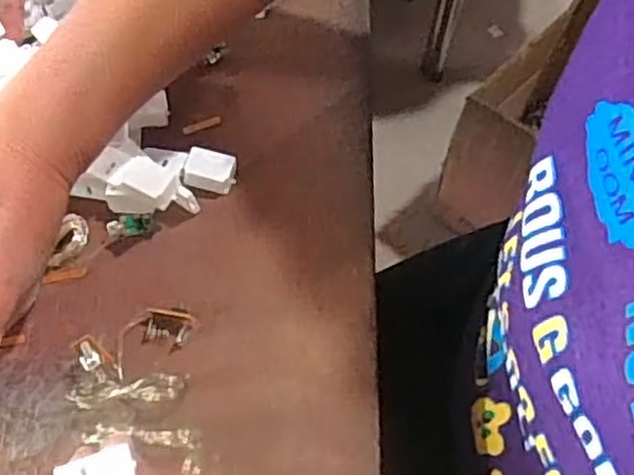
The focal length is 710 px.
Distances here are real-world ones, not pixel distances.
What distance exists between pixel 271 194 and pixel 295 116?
0.06 metres

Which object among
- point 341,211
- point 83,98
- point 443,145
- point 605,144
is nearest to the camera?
point 605,144

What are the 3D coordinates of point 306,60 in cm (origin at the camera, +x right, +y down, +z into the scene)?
(-0.7, -10.6, 42.3)

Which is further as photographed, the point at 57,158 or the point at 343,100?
the point at 343,100

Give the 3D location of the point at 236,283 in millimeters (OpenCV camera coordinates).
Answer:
(-40, 22, 348)

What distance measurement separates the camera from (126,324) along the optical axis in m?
0.34

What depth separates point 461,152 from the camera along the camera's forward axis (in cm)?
100.8

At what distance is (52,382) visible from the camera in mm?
323

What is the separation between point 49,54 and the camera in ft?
0.98

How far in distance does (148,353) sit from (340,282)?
0.317 feet

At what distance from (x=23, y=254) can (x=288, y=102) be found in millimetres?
183

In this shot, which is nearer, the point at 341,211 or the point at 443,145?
the point at 341,211

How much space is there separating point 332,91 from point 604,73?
18.2cm

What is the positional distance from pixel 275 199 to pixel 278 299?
0.189 ft

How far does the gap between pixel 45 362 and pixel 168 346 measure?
0.06 meters

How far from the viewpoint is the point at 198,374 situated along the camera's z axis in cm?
32.6

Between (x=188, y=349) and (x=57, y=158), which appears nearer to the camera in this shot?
(x=57, y=158)

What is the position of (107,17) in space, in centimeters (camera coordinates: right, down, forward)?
(-9.2, -9.7, 29.7)

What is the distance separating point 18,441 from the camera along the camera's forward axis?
0.31m

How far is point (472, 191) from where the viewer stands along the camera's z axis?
103.7 centimetres

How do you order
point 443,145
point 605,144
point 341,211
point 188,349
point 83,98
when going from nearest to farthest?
point 605,144, point 83,98, point 188,349, point 341,211, point 443,145

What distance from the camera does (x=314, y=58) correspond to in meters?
0.42

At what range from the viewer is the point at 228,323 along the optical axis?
33.8 centimetres
